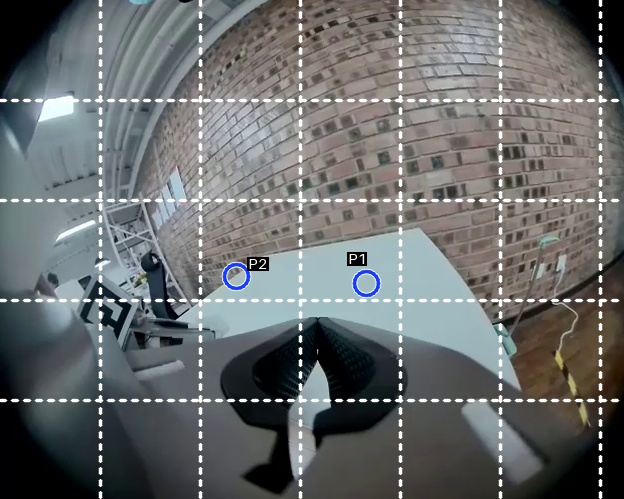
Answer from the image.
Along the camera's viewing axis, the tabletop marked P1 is 326 mm out.
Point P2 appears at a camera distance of 674 mm.
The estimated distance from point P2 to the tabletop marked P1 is 593 mm.
